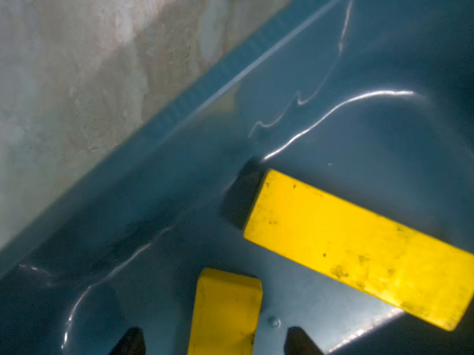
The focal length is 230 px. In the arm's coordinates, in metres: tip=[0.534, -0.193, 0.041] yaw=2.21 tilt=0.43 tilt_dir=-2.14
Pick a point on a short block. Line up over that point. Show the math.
Short block: at (222, 337)
Going straight down, the gripper lands at: (217, 324)
Gap right in the picture: about 0.002 m
Gap up in the picture: about -0.005 m
Picture right, in the arm's axes = (cos(yaw), sin(yaw)) = (cos(2.21), sin(2.21)) = (-0.597, 0.803)
Picture up, in the arm's axes = (-sin(yaw), cos(yaw)) = (-0.803, -0.597)
Move = gap right * picture right + gap up * picture up = 0.002 * (-0.597, 0.803) + (-0.005) * (-0.803, -0.597) = (0.003, 0.005) m
Goal = tip + move = (0.534, -0.193) + (0.003, 0.005) = (0.537, -0.188) m
Distance to move = sqrt(0.003^2 + 0.005^2) = 0.006 m
Lined up before moving (within 0.02 m)? 0.006 < 0.02, so yes
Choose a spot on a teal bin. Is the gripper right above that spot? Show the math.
Teal bin: at (405, 60)
Going straight down, the gripper lands at: (217, 324)
Gap right in the picture: about 0.068 m
Gap up in the picture: about 0.098 m
Picture right, in the arm's axes = (cos(yaw), sin(yaw)) = (cos(2.21), sin(2.21)) = (-0.597, 0.803)
Picture up, in the arm's axes = (-sin(yaw), cos(yaw)) = (-0.803, -0.597)
Move = gap right * picture right + gap up * picture up = 0.068 * (-0.597, 0.803) + 0.098 * (-0.803, -0.597) = (-0.119, -0.004) m
Goal = tip + move = (0.534, -0.193) + (-0.119, -0.004) = (0.415, -0.197) m
Distance to move = sqrt((-0.119)^2 + (-0.004)^2) = 0.119 m
Lined up (within 0.02 m)? 0.119 >= 0.02, so no
